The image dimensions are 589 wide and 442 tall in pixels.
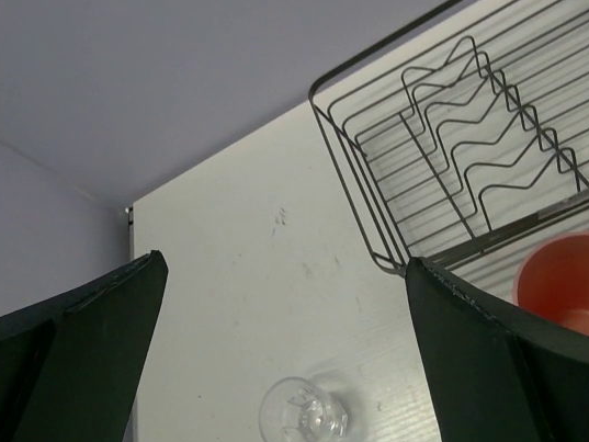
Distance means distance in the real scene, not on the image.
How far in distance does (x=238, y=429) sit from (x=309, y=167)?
0.324 meters

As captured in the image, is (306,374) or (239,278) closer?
(306,374)

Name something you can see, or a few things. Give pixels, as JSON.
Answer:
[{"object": "clear glass", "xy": [303, 418]}]

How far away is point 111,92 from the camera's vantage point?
557 mm

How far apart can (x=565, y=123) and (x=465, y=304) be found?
0.432 metres

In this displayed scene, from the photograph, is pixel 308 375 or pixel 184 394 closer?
pixel 308 375

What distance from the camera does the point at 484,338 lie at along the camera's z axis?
8.7 cm

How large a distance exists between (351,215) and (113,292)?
41.4 centimetres

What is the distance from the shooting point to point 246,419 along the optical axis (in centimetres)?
45.7

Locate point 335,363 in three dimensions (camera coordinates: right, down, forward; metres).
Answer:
(0.041, 0.145, 0.439)

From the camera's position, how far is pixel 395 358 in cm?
41.4

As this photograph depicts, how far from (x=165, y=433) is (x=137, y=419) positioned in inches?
1.99

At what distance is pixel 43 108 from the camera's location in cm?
55.2

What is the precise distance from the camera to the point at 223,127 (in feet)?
2.131

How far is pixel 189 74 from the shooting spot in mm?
561

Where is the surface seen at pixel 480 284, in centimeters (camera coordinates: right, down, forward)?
(17.8, 6.1, 40.7)

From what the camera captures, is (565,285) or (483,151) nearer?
(565,285)

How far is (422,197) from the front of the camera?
1.553 ft
